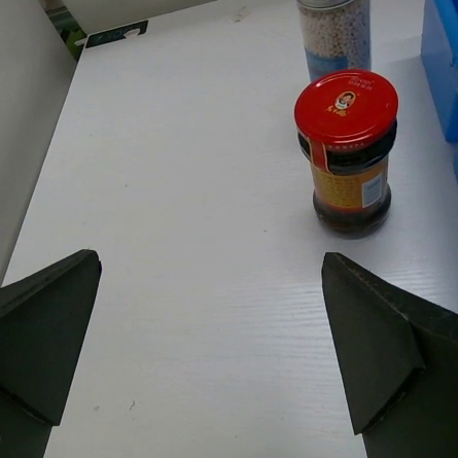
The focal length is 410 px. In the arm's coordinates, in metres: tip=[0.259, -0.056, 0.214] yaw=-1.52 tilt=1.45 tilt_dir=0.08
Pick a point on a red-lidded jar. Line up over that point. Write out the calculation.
Red-lidded jar: pixel (346, 113)
Spot straight below the gripper: (285, 372)
Error right in the image ≈ 0.068 m
Error up in the image ≈ 0.128 m
Image right, in the arm's axes = (cos(yaw), sin(yaw)) = (cos(-1.52), sin(-1.52)) = (0.051, -0.999)
Image up, in the arm's axes = (-sin(yaw), cos(yaw)) = (0.999, 0.051)
Move = error right × image right + error up × image up = 0.068 × (0.051, -0.999) + 0.128 × (0.999, 0.051) = (0.131, -0.061) m
Target = tip + move = (0.259, -0.056) + (0.131, -0.061) = (0.390, -0.117) m
Length of the move = √(0.131² + (-0.061)²) = 0.145 m
Lined up to begin with (within 0.02 m)? 0.145 ≥ 0.02, so no
